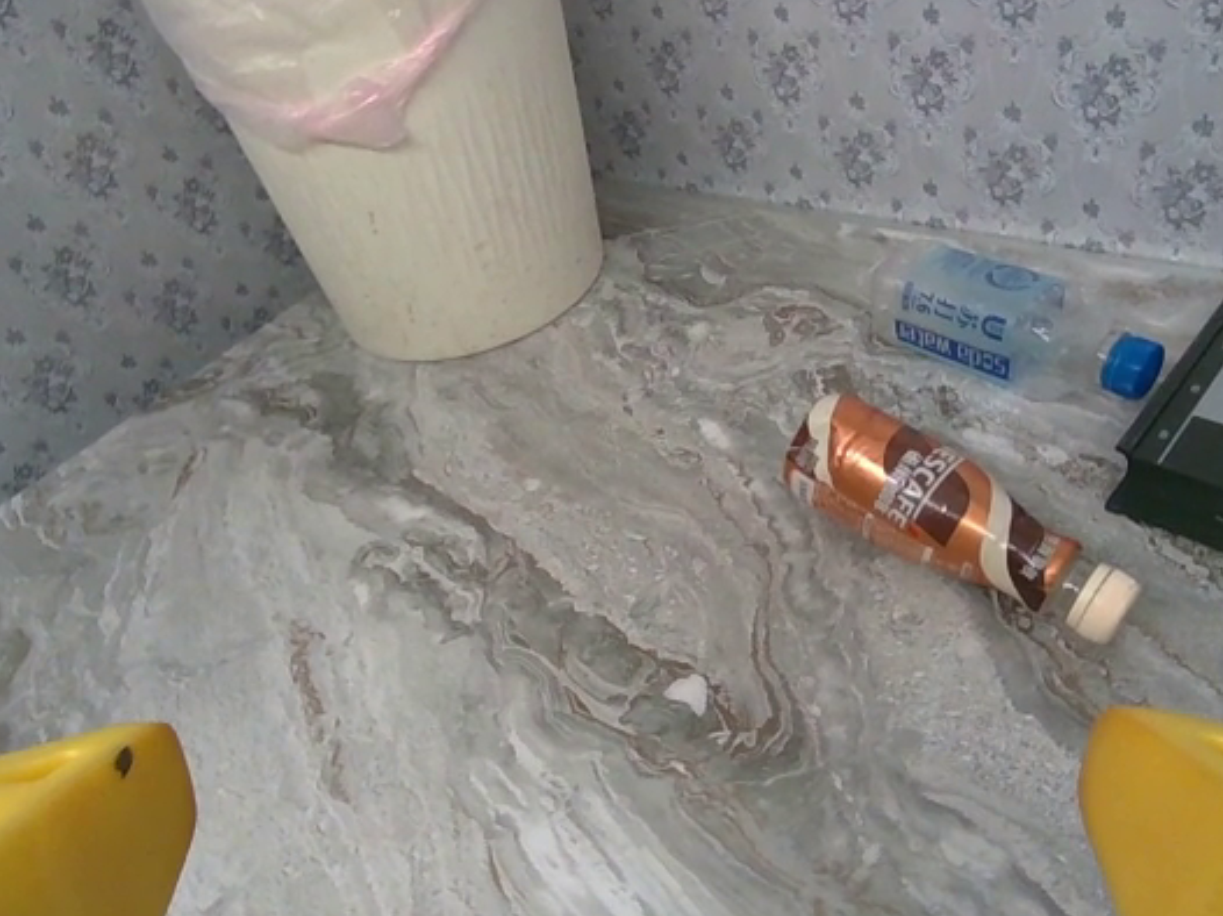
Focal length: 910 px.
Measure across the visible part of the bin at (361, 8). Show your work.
Actual size ≈ 22.6 cm
Opposite edges: (237, 136), (574, 78)
Size in the image = √((574 - 237)² + (136 - 78)²) = 342 px
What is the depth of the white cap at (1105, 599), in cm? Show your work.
Actual size ≈ 3.2 cm
Opposite edges: (1081, 636), (1123, 572)
Size in the image = √((1123 - 1081)² + (636 - 572)²) = 77 px
Distance = focal length · actual size / size in the image = 910 · 3.2 / 77 = 37.8 cm
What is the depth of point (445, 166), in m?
0.573
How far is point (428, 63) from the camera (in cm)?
53.0
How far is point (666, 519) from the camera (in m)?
0.505
